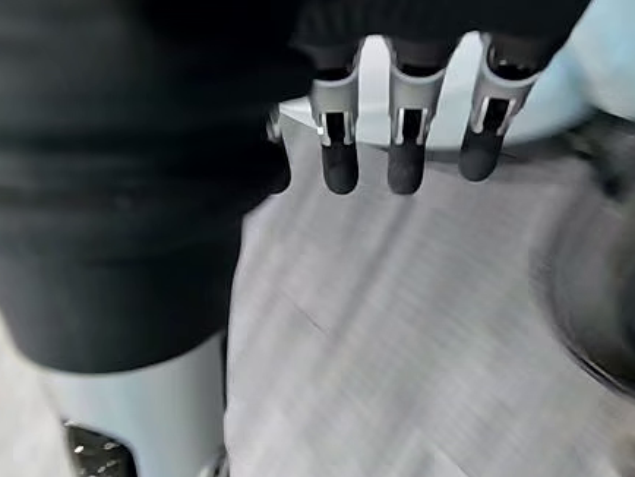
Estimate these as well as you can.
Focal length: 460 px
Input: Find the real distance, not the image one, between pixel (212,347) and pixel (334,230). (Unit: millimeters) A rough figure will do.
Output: I get 924 mm.
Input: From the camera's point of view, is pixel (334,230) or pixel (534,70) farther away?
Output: Pixel (334,230) lies farther out.
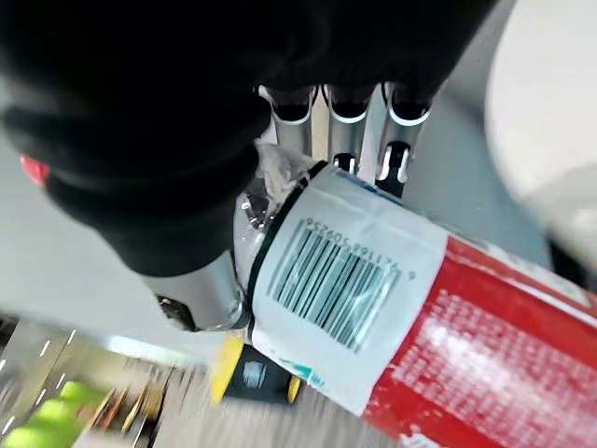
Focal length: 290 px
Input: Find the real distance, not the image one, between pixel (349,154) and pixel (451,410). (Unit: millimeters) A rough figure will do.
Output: I get 108 mm.
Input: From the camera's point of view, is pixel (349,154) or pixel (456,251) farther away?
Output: Pixel (349,154) lies farther out.
